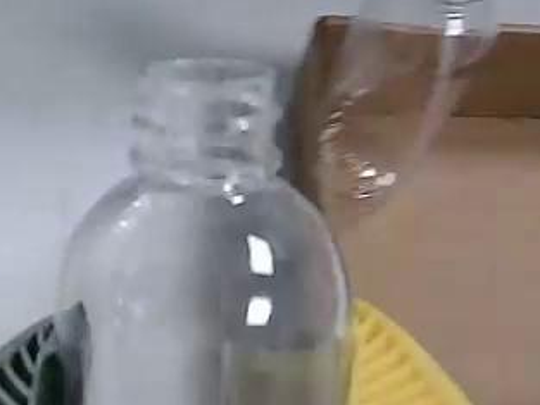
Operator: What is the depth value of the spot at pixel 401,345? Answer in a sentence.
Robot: The camera is 11.7cm from the spot at pixel 401,345.
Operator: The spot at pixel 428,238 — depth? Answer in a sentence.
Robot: That's 30.8cm.
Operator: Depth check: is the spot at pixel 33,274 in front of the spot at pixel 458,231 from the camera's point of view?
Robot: Yes
